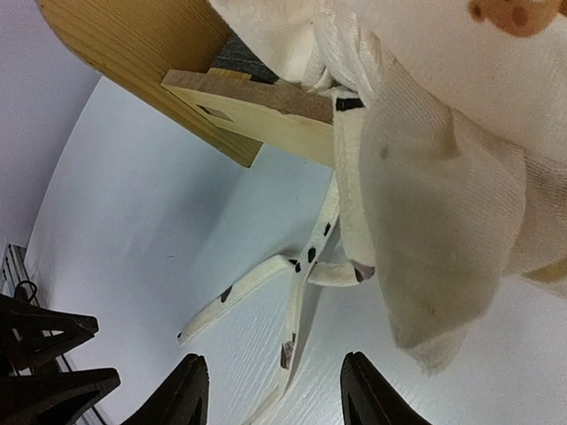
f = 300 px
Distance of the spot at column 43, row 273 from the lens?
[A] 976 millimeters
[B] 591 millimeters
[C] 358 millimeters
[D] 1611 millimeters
C
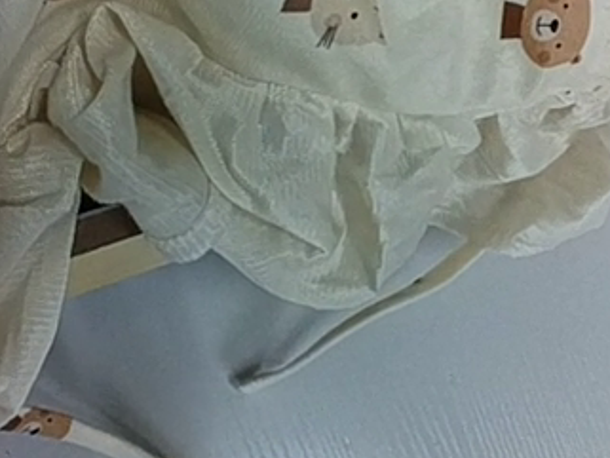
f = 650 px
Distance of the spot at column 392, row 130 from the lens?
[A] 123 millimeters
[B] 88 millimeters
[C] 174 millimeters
C
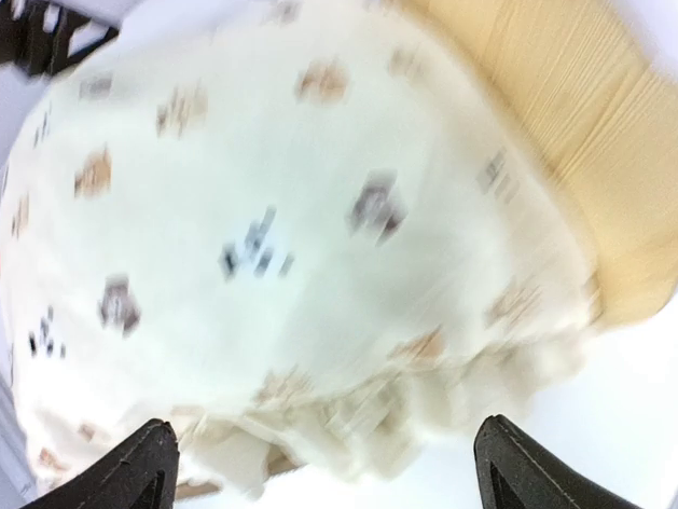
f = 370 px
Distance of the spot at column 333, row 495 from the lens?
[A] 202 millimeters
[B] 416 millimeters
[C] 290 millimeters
C
